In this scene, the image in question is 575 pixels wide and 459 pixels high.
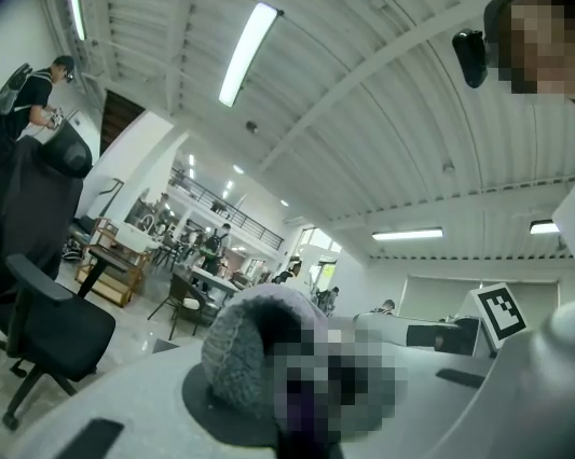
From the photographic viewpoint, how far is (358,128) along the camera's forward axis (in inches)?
67.28

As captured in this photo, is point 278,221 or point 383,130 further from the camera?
point 278,221

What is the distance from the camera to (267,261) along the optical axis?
5.03 meters

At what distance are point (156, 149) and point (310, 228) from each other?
4.47 metres

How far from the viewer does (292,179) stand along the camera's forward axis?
3.08 meters

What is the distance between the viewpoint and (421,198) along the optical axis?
2.06 metres

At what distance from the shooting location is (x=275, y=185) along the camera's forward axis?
3139 mm

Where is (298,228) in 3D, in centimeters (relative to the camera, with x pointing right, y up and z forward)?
(35.3, 1.9, 529.6)

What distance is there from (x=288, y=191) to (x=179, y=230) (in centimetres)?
381.5

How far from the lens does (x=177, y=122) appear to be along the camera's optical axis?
2230mm

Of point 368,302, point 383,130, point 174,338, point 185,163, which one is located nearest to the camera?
point 174,338

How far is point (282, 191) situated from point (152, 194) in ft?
13.25

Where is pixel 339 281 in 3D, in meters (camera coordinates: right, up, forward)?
(1.690, -1.677, 4.994)

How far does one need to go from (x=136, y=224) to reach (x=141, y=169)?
1.03 m

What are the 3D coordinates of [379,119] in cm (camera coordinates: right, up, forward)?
(98.7, 121.5, 148.8)

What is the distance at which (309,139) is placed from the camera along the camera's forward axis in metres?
2.15

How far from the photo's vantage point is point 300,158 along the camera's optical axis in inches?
92.75

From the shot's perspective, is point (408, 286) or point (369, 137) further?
point (408, 286)

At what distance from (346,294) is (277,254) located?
2.47 m

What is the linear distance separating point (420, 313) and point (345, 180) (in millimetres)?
3458

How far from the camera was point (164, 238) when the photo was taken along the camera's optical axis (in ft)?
9.93

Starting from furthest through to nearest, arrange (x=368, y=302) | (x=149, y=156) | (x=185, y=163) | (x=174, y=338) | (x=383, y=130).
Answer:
(x=185, y=163)
(x=368, y=302)
(x=149, y=156)
(x=383, y=130)
(x=174, y=338)
